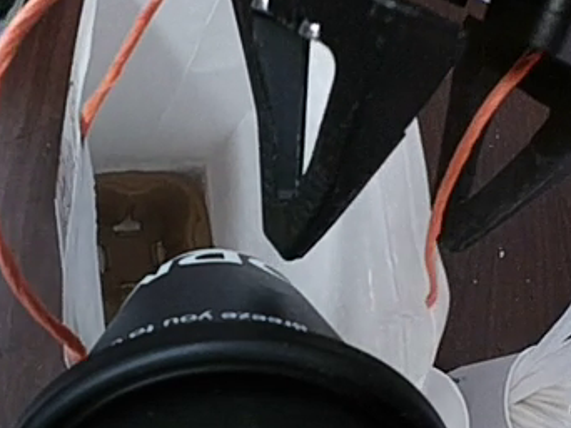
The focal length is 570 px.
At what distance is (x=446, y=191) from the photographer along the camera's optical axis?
0.188 meters

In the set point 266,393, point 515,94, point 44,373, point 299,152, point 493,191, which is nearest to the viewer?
point 266,393

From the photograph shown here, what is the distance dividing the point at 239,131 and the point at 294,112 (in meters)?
0.271

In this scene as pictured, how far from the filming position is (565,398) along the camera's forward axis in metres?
0.425

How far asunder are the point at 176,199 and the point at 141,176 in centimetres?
3.4

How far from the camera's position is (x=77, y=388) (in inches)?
3.05

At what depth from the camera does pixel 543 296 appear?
60.3 centimetres

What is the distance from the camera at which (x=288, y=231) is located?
5.68 inches

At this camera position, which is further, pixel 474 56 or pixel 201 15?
pixel 201 15

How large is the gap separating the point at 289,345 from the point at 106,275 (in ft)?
1.182

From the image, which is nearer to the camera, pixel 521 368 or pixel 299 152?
pixel 299 152

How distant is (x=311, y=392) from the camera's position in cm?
8.3

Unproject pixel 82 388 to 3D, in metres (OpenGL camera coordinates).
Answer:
(-0.030, -0.026, -0.077)

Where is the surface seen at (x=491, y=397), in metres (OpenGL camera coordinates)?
(0.170, -0.143, -0.423)

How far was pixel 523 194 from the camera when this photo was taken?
165 millimetres

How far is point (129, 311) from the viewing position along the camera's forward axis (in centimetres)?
12.5

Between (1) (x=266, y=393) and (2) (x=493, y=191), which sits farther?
(2) (x=493, y=191)

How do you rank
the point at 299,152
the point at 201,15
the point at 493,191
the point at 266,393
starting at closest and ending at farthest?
the point at 266,393 < the point at 299,152 < the point at 493,191 < the point at 201,15

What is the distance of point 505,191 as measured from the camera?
170 millimetres

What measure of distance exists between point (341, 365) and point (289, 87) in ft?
0.261

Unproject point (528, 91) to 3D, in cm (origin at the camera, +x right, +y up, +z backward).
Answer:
(7.6, 3.9, -16.5)

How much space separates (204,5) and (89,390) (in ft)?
0.912
